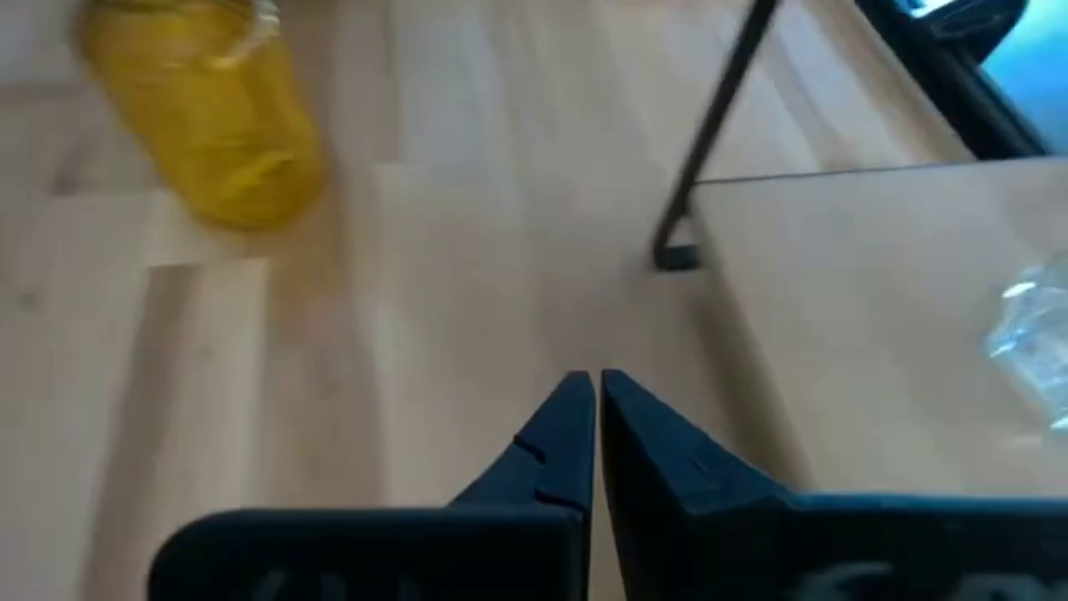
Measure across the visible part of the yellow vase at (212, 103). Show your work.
True size ≈ 5.5 cm
Opposite edges: (136, 129), (293, 77)
Size in the image = sqrt((293 - 136)^2 + (129 - 77)^2) = 165 px
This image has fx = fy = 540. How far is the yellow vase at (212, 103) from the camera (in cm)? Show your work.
Distance from the camera = focal length * true size / size in the image = 540 * 5.5 / 165 = 18.0 cm
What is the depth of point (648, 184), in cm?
26.2
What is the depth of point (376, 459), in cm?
18.3
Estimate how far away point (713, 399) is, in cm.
20.7
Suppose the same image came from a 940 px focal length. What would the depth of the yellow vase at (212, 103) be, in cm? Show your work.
Distance from the camera = focal length * true size / size in the image = 940 * 5.5 / 165 = 31.3 cm
